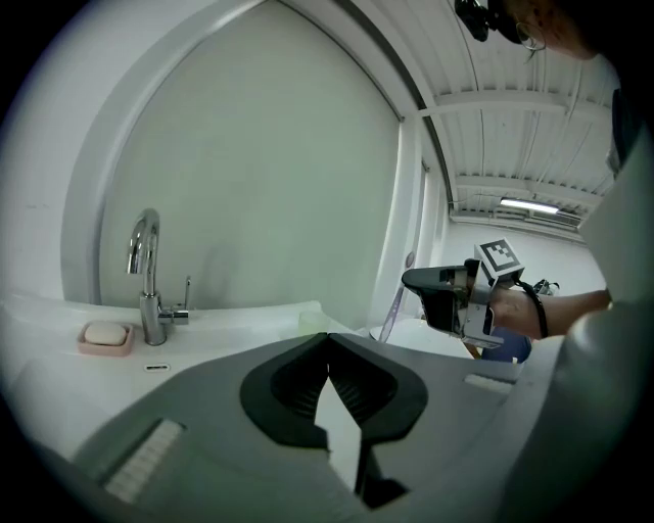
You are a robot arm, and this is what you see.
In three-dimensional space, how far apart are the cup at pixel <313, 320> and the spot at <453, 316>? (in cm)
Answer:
29.5
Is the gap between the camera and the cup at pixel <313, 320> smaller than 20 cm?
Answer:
No
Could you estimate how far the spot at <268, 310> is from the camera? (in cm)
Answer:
44.1
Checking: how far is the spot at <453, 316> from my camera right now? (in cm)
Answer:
19.3
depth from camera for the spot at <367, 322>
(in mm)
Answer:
1269
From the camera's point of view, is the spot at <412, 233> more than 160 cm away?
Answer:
No
